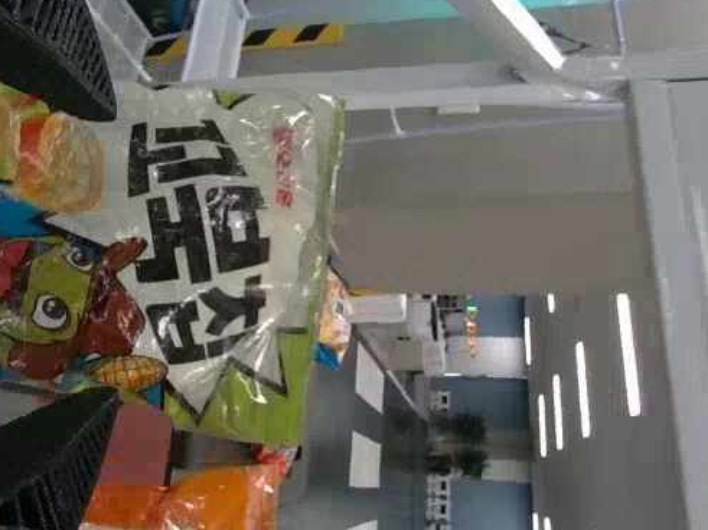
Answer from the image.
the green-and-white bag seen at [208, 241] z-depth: 23.6 centimeters
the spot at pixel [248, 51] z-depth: 187.9 centimeters
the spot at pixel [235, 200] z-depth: 24.4 centimeters
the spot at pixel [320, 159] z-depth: 27.1 centimeters
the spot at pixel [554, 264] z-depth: 192.9 centimeters
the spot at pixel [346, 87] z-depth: 28.3 centimeters
